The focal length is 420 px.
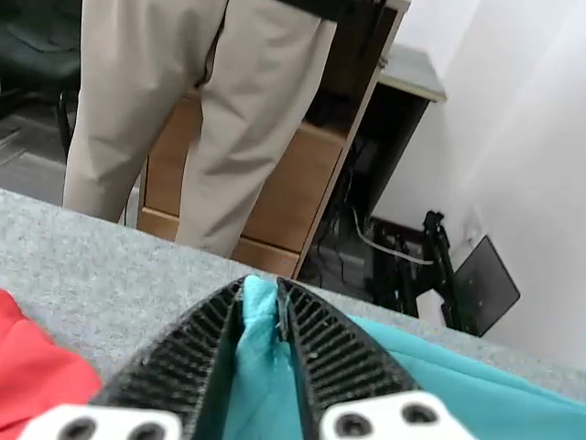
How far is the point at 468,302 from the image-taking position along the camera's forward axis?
3.511ft

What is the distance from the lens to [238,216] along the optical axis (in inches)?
30.76

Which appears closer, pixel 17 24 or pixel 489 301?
pixel 489 301

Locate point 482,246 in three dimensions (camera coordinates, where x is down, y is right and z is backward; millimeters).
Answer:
(79, 508, -1060)

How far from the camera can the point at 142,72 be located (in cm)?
61.6

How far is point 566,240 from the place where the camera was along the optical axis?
2.659 ft

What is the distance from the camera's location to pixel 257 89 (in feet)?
2.073

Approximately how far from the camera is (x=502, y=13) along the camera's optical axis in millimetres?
1035

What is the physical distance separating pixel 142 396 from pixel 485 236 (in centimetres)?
111.3

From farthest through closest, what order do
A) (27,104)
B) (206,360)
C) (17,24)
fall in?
1. (27,104)
2. (17,24)
3. (206,360)

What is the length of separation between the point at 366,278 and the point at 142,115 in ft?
2.724

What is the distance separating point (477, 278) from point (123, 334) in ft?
3.088

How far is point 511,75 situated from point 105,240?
102.9 cm

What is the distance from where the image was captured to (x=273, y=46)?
597 mm

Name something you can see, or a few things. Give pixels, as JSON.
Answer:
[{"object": "teal shirt", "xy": [261, 368]}]

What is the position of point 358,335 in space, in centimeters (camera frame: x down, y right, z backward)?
(2.9, 1.8, -9.9)

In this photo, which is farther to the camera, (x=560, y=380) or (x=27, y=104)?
(x=27, y=104)

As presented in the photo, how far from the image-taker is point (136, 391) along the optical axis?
82mm
